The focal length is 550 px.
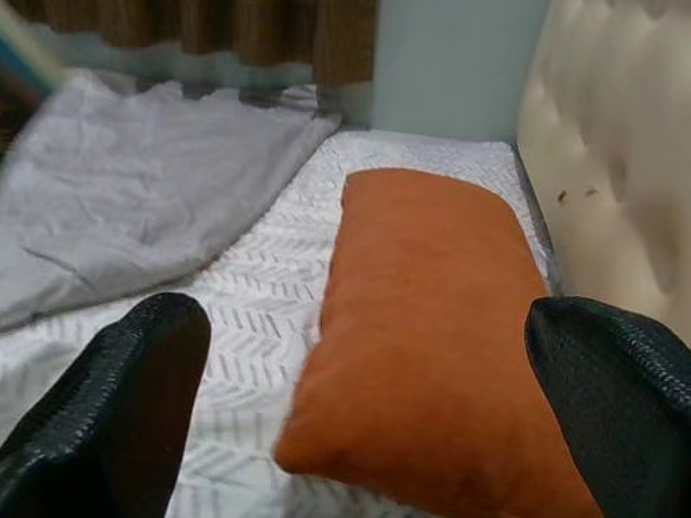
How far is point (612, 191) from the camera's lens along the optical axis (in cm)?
53.5

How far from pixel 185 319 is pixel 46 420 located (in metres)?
0.03

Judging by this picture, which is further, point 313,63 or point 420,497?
point 313,63

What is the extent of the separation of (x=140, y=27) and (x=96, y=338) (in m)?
1.14

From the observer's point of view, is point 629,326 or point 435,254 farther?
point 435,254

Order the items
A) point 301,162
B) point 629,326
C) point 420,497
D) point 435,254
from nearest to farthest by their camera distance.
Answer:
point 629,326
point 420,497
point 435,254
point 301,162

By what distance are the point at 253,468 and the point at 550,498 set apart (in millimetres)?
210

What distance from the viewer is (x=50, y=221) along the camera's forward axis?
67.9 centimetres

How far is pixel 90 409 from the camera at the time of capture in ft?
0.20

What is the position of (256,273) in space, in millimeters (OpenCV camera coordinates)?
(-104, 18, 638)

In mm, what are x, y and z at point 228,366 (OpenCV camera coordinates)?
(-107, 98, 492)

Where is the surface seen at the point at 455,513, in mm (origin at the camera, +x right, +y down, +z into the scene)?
(70, 161, 340)

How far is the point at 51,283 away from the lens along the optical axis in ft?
1.74

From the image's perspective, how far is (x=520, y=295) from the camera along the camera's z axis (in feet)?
1.50

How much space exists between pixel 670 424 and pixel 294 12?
3.697ft

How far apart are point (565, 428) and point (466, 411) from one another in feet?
0.86

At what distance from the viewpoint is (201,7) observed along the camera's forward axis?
1.05 meters

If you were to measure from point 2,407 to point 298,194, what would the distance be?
0.51 m

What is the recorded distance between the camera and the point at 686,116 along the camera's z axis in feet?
1.36

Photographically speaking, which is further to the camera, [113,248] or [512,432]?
[113,248]

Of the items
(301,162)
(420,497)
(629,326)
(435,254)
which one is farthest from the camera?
(301,162)

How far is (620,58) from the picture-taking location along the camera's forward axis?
0.59m

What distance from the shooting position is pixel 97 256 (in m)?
0.58
